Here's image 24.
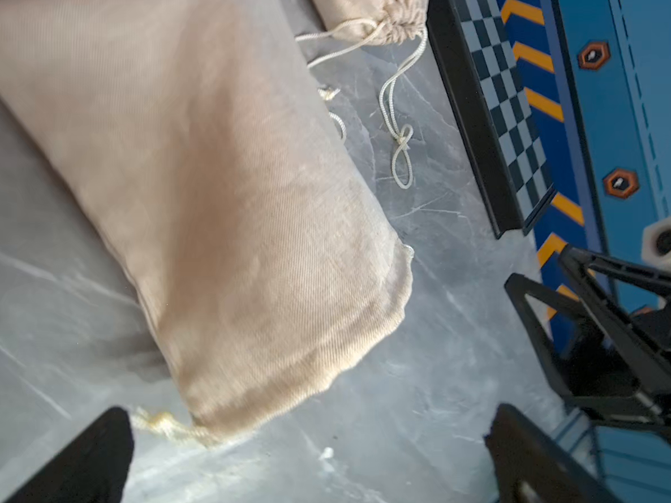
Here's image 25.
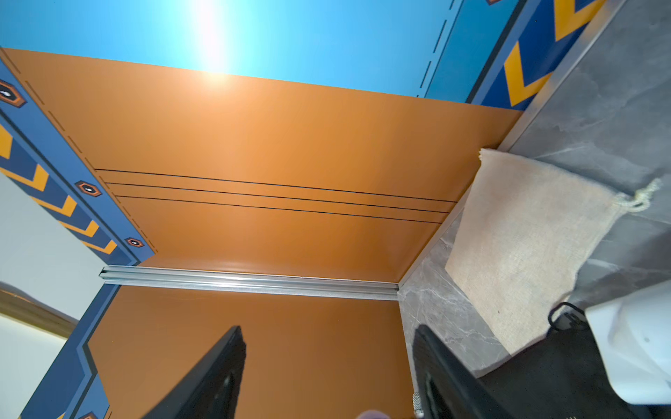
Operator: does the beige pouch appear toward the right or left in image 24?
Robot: left
